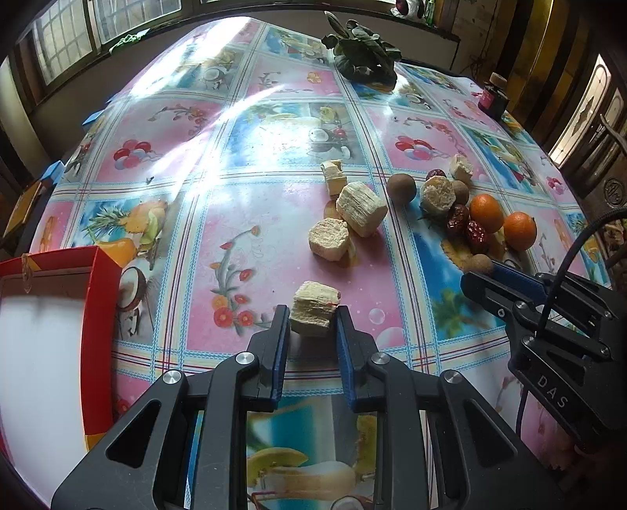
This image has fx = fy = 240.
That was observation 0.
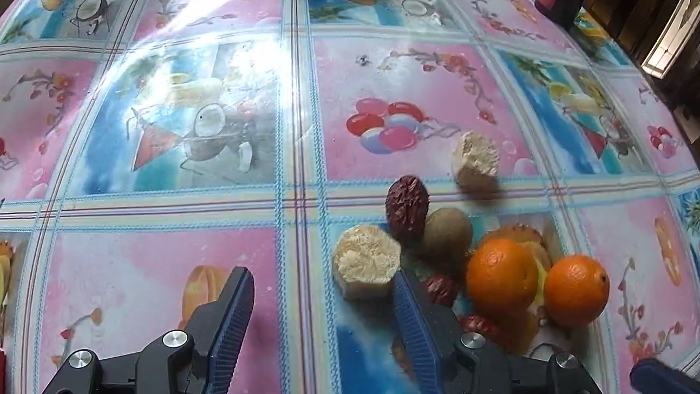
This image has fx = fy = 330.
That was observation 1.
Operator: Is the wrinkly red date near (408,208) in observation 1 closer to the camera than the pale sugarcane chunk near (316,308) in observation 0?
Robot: no
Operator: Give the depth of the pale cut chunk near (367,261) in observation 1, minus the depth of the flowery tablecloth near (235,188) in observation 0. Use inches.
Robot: -2.0
